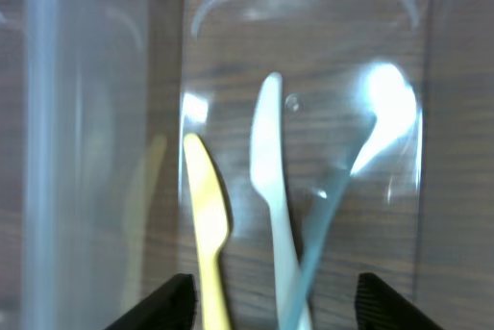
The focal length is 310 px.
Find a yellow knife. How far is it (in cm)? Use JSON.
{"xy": [210, 220], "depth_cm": 21.0}
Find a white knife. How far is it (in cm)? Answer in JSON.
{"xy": [266, 145], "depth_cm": 20.4}
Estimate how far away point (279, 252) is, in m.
0.206
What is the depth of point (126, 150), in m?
0.226
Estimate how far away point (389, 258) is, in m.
0.197
